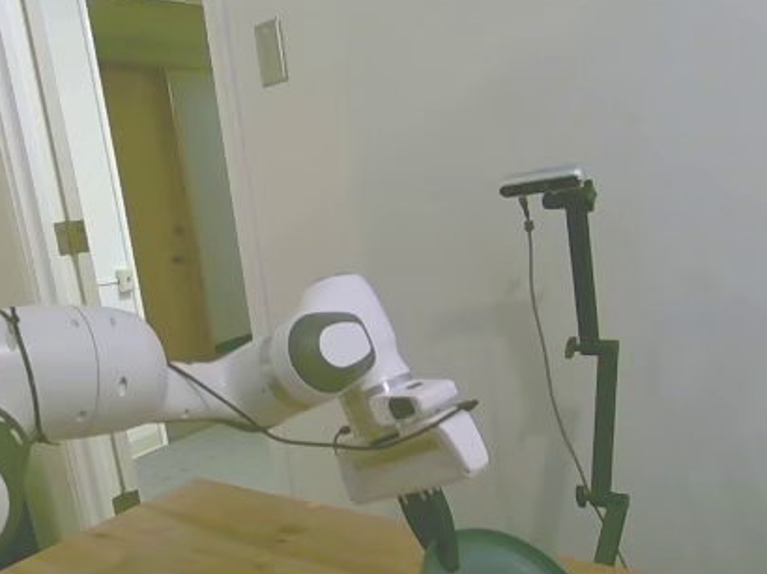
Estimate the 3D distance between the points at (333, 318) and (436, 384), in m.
0.133
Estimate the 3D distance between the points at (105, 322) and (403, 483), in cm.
38.9
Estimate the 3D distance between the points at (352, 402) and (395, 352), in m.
0.073
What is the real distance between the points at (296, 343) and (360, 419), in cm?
13.2
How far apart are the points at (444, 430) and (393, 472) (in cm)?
10.2
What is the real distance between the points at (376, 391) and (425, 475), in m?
0.104
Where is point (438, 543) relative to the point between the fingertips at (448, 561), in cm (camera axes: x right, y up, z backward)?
-1.3, 2.3, 1.3
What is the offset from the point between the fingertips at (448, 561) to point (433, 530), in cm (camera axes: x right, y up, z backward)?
-1.9, 3.8, 1.3
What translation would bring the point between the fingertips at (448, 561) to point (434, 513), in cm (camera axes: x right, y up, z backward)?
-1.9, 5.8, 2.2
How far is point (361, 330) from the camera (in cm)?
75.5
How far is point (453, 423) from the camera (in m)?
0.745
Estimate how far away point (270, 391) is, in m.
0.749
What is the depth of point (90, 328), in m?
0.559
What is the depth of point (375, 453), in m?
0.837
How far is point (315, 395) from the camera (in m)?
0.731
